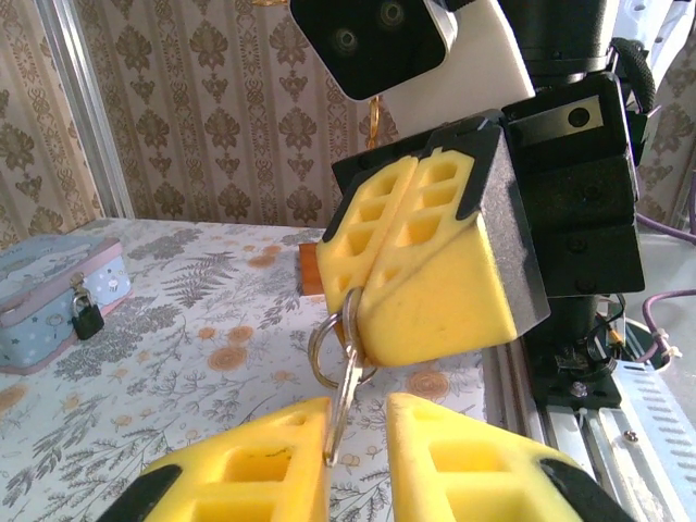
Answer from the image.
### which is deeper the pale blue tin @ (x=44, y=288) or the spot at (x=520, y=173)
pale blue tin @ (x=44, y=288)

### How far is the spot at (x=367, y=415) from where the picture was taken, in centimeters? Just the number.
36.2

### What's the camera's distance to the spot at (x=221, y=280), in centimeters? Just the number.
58.3

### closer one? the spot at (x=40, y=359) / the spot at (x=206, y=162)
spot at (x=40, y=359)

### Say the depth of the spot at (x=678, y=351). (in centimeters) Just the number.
41.1

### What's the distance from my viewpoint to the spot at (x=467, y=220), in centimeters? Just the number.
9.6

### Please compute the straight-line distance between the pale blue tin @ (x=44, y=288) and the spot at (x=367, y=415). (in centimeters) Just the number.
34.9

